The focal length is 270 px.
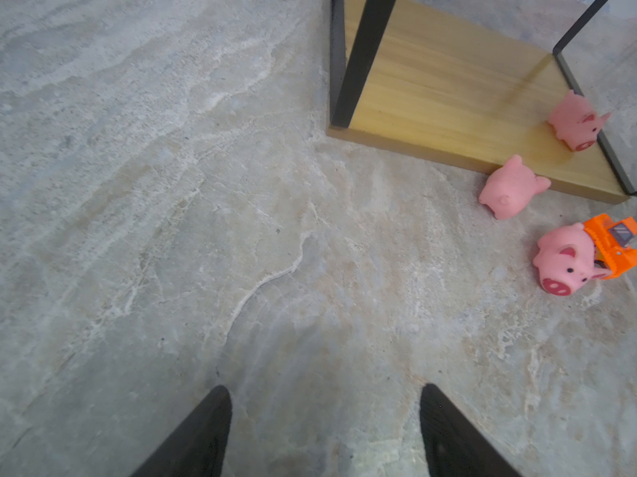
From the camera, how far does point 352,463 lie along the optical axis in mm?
120

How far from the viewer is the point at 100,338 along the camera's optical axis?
0.119 m

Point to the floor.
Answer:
(156, 207)

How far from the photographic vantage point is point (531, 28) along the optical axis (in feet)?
1.220

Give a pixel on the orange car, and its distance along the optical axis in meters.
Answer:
(613, 244), 0.191 meters

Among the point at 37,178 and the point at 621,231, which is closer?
the point at 37,178

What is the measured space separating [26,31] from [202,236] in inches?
6.64

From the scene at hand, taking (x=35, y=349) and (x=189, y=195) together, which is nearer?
(x=35, y=349)

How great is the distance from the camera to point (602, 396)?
6.43 inches

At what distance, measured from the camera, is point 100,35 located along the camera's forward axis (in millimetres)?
186

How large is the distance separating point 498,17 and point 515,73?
0.457 feet

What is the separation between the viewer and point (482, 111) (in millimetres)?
238

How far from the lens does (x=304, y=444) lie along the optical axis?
119mm

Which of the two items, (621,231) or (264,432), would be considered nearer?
(264,432)

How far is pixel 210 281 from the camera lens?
5.44 inches

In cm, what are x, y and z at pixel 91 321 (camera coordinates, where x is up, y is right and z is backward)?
(-3.4, -9.9, -12.0)

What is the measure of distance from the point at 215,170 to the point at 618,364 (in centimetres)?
29.2

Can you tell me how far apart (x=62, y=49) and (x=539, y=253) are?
34.1cm

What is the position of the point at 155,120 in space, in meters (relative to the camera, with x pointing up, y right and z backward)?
(0.067, -0.099, -0.169)
